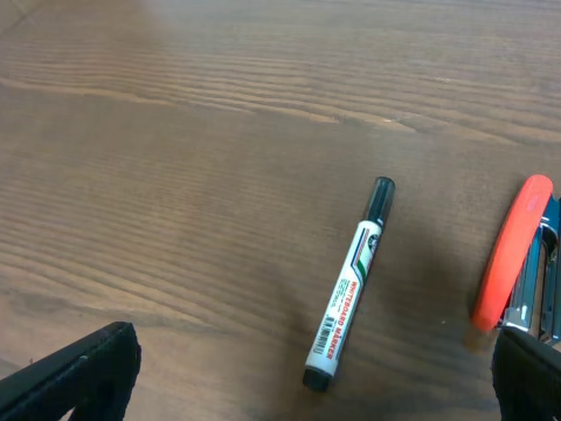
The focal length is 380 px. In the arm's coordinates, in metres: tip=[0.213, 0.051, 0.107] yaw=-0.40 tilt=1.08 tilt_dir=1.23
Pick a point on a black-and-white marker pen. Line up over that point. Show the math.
Black-and-white marker pen: at (323, 360)
Going straight down, the gripper lands at: (333, 413)
Error right in the picture ≈ -0.004 m
Error up in the picture ≈ 0.021 m
Picture right, in the arm's axes = (cos(yaw), sin(yaw)) = (cos(-0.40), sin(-0.40)) = (0.921, -0.389)
Picture up, in the arm's axes = (-sin(yaw), cos(yaw)) = (0.389, 0.921)
Move = error right × picture right + error up × picture up = -0.004 × (0.921, -0.389) + 0.021 × (0.389, 0.921) = (0.004, 0.021) m
New position = tip + move = (0.213, 0.051) + (0.004, 0.021) = (0.217, 0.072) m
Length of the move = √(0.004² + 0.021²) = 0.021 m
Already lined up (within 0.02 m)? 0.021 ≥ 0.02, so no
